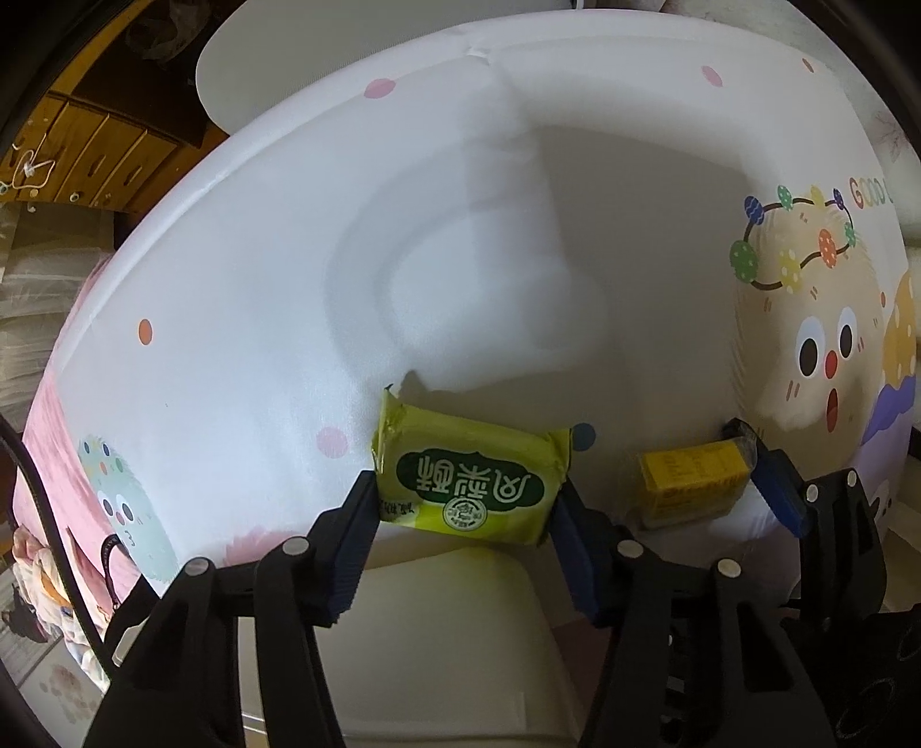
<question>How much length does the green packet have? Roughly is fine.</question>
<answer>Around 6 cm long.</answer>
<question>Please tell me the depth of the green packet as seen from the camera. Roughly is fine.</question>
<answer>Close to 11 cm.</answer>
